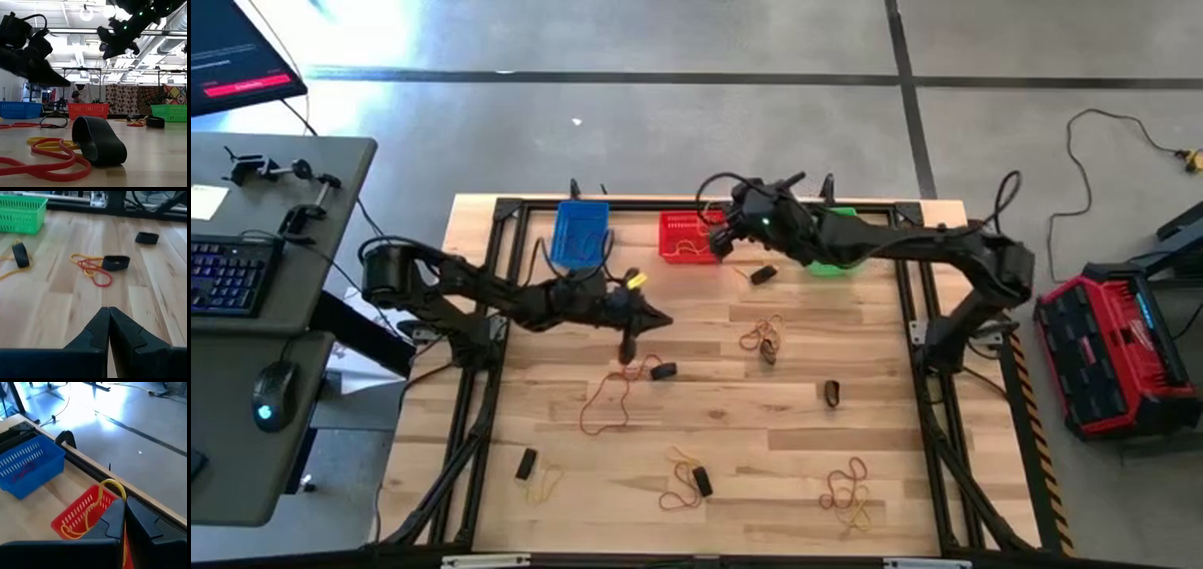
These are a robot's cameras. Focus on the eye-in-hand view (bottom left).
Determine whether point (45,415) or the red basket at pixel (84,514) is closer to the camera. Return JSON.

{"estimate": "red basket at pixel (84,514)"}

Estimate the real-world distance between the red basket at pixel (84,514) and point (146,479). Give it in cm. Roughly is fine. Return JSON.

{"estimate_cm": 132}

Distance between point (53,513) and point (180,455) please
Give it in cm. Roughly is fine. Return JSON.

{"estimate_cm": 173}

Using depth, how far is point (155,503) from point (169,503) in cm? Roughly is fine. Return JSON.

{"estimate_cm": 115}

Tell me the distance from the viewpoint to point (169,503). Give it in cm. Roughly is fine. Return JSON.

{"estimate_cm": 135}

